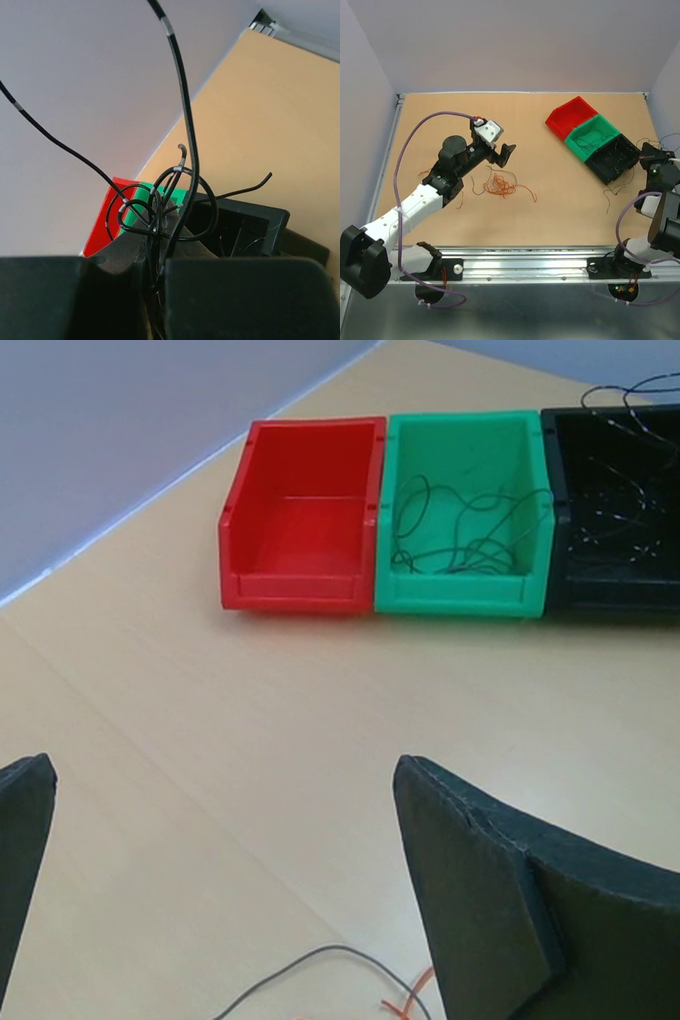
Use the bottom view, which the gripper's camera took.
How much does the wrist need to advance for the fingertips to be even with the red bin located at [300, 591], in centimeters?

Around 29.1 cm to go.

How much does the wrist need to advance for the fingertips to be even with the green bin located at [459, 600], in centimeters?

Around 26.4 cm to go.

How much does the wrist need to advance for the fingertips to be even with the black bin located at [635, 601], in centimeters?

Around 24.3 cm to go.

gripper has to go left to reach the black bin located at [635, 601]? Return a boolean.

false

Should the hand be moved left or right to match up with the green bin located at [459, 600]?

I'd say right.

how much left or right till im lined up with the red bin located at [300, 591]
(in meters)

My estimate is 0.048 m to the right.

